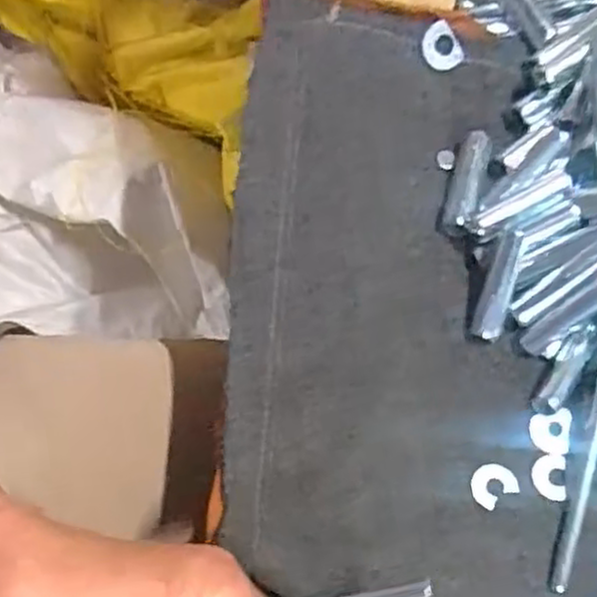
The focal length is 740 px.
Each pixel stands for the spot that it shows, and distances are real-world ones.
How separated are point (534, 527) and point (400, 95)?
192mm

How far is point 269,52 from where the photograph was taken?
0.332 meters

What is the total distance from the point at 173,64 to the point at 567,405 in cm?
55.7

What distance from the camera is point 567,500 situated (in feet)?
0.935

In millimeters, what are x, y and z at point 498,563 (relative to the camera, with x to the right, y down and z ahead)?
(80, 106, 277)

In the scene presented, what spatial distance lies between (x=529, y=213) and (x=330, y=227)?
8.1 centimetres

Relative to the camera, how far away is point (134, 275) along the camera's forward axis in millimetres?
777

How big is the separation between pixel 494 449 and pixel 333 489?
69 millimetres

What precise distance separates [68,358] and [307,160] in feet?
0.538

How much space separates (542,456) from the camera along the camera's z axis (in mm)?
293

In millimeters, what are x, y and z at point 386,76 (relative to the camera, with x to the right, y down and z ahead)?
(38, -90, 342)

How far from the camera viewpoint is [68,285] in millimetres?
789

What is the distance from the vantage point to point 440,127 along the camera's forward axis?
13.48 inches

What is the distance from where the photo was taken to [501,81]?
0.348 meters

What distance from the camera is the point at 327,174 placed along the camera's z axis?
33.0 cm

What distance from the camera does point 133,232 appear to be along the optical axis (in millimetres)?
679

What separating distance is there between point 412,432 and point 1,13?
74.4 centimetres

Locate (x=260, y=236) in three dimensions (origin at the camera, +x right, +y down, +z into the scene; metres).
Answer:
(-0.016, -0.023, 0.322)
